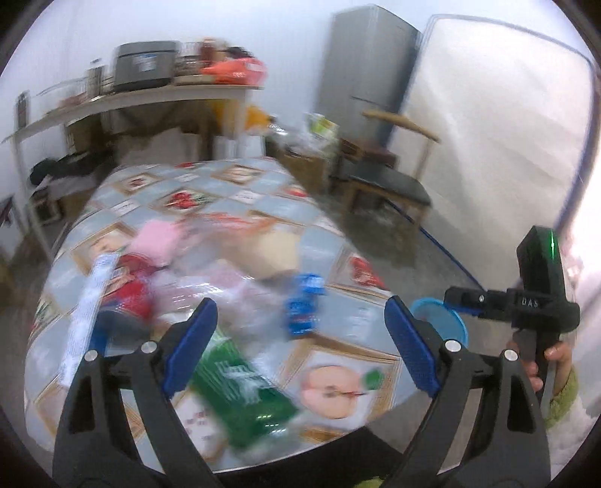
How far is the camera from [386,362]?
0.799 ft

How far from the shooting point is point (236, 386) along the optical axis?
0.480 ft

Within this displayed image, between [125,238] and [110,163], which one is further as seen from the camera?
[110,163]

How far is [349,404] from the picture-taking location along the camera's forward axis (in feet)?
0.653

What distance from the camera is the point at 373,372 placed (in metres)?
0.233

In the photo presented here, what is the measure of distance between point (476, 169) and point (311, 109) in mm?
1627

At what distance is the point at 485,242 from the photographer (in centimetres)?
109.8

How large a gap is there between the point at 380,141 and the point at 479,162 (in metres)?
0.904

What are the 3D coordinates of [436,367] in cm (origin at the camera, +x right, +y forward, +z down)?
(4.8, 6.3, 4.6)

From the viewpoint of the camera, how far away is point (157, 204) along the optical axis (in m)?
0.442

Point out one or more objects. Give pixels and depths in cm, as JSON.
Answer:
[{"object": "blue wrapper", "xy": [304, 304], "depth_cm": 26.5}, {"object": "green packet", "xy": [240, 390], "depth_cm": 14.4}]

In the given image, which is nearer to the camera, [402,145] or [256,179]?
[256,179]

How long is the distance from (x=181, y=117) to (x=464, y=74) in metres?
2.068

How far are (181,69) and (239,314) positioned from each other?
0.942 m

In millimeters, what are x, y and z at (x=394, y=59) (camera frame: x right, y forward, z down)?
(758, 1349, -1470)

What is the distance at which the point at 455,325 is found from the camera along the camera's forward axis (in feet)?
2.160

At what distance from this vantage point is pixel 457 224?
1277 mm

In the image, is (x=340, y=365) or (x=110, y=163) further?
(x=110, y=163)
